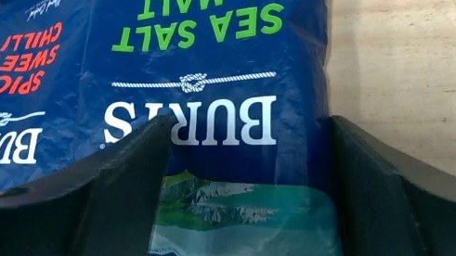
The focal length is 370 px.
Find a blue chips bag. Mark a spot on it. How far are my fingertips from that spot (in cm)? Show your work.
Where the fingertips would meet: pixel (247, 123), depth: about 14.9 cm
Blue chips bag: pixel (207, 26), depth: about 15.3 cm
Ahead = object depth - fingertip depth = 15.3 - 14.9 = 0.4 cm
Right of the fingertips: about -1.7 cm
Down from the fingertips: about -4.0 cm
Distance = sqrt(ahead^2 + right^2 + down^2) = sqrt(0.4^2 + (-1.7)^2 + (-4.0)^2) = 4.4 cm
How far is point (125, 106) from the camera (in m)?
0.15
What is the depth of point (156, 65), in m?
0.15
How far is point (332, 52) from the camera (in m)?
0.17
